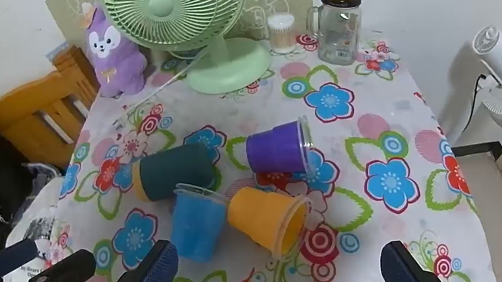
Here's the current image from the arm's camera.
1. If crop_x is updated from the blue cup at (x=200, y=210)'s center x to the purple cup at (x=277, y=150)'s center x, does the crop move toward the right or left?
right
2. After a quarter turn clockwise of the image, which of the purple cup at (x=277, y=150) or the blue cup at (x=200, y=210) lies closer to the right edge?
the purple cup
